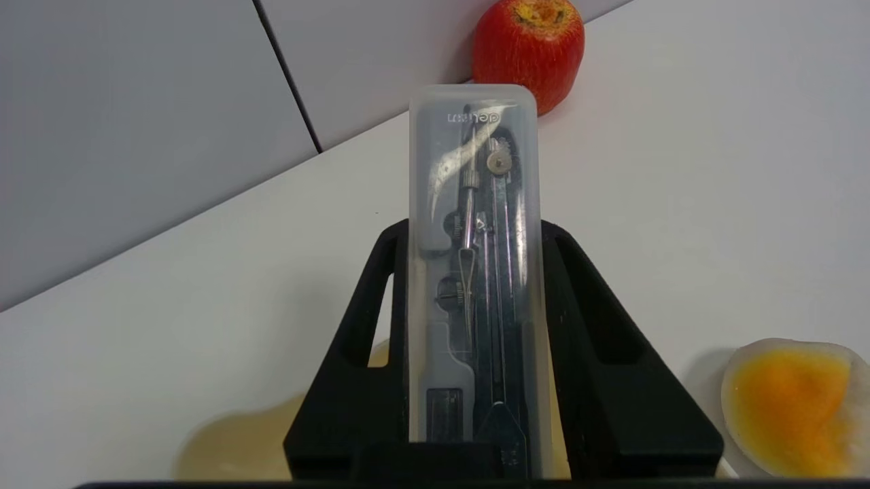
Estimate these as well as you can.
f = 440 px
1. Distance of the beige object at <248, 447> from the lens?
22.9 centimeters
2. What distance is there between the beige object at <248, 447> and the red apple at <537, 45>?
29.2 centimeters
